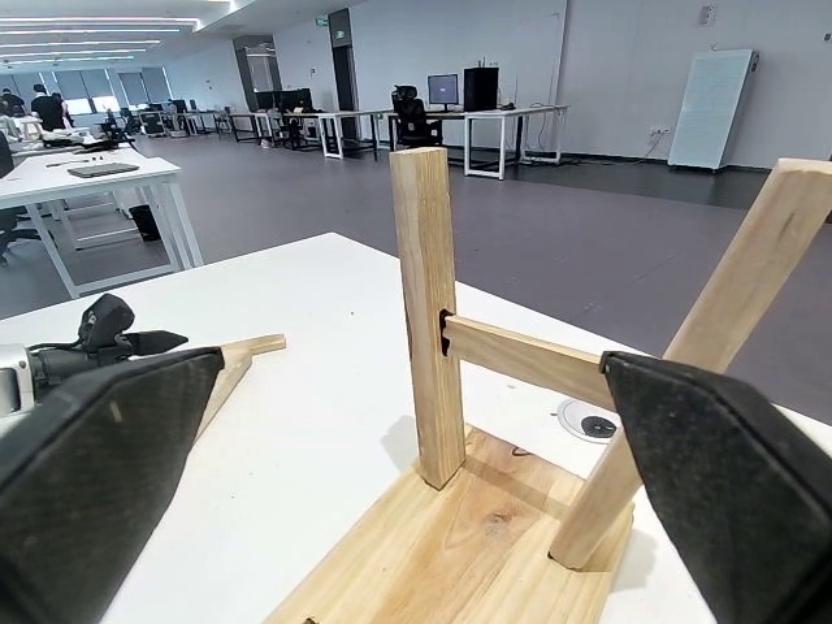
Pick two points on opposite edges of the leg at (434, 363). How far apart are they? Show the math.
Physical span ≈ 20.9 cm
Edges: (418, 150), (444, 484)
Span in the image = √((444 − 418)² + (484 − 150)²) = 335 px
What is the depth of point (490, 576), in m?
0.220
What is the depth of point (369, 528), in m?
0.249
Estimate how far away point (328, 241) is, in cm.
82.3
